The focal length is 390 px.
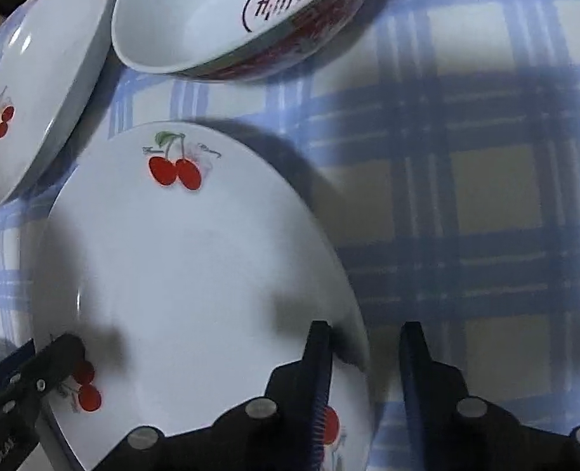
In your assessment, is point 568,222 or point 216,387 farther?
point 216,387

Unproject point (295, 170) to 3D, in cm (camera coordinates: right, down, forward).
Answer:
(0.2, -2.4, 14.4)

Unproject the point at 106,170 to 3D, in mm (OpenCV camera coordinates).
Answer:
(-86, -29, 165)

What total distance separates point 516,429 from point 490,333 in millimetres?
54

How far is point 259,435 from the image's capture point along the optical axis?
0.242 ft

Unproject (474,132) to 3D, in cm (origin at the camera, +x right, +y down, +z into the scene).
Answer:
(6.1, -3.5, 11.7)

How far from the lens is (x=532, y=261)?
10.7 cm

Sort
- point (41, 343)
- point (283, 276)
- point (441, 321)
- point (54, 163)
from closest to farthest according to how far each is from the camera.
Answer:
point (441, 321) → point (283, 276) → point (41, 343) → point (54, 163)

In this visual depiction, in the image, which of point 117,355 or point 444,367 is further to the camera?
point 117,355

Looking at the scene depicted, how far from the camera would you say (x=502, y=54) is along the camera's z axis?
112mm

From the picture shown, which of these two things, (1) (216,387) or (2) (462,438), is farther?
(1) (216,387)

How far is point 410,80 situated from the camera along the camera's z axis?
12.7cm

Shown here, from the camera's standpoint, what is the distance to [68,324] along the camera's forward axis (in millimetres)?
185

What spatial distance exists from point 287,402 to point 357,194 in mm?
76

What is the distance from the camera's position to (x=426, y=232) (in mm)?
123

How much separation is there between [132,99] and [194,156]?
0.077 meters

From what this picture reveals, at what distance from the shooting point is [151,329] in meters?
0.173

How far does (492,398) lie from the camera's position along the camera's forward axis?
0.359ft

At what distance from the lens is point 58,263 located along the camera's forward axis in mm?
179

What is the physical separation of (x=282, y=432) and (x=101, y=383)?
0.154 m

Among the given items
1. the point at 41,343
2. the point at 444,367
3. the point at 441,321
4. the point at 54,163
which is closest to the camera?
the point at 444,367

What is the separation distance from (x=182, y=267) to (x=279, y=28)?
0.351 ft

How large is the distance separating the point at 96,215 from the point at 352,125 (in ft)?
0.420
